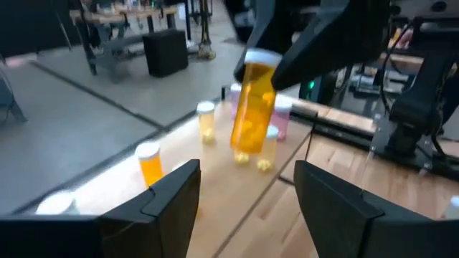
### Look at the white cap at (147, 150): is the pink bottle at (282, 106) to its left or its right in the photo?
right

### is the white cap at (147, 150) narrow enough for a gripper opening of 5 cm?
yes

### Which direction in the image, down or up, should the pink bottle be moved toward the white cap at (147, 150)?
down

